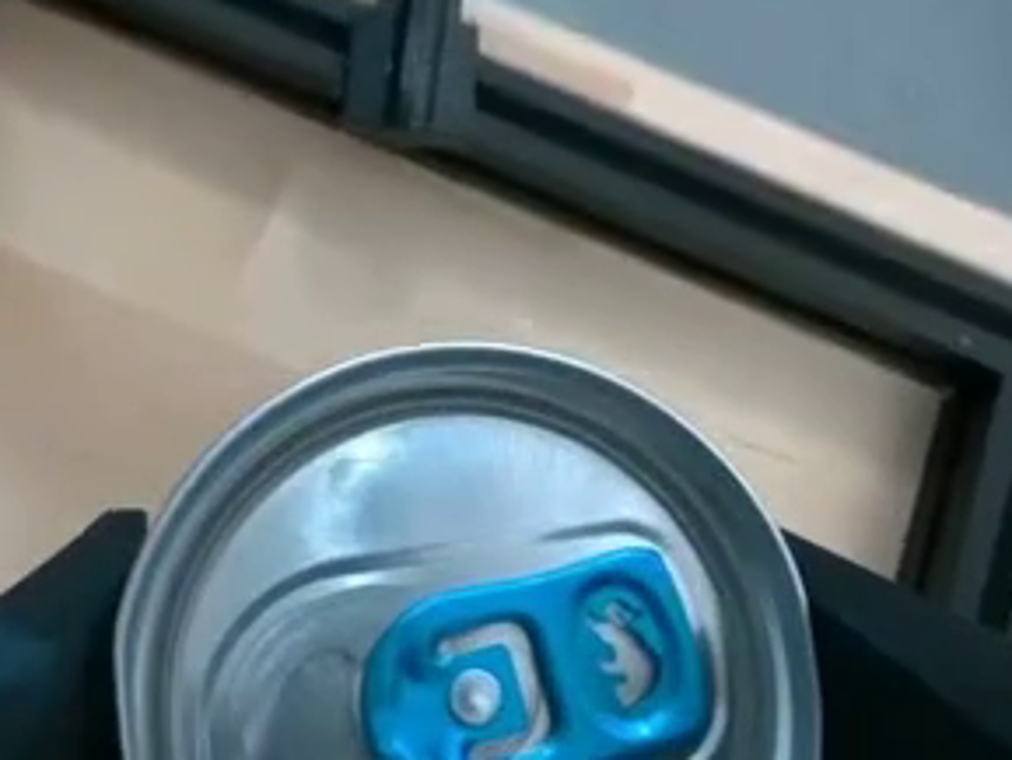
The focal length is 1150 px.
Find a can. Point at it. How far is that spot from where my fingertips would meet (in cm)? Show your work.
Where the fingertips would meet: pixel (469, 580), depth ≈ 10.9 cm
Can: pixel (470, 705), depth ≈ 8.1 cm
Forward = object depth - fingertip depth = 8.1 - 10.9 = -2.8 cm
Right of the fingertips ≈ -0.3 cm
Down from the fingertips ≈ 0.4 cm
Distance = √(forward² + right² + down²) = √((-2.8)² + (-0.3)² + 0.4²) = 2.8 cm
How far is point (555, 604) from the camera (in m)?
0.08
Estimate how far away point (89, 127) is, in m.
0.24
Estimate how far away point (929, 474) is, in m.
0.24
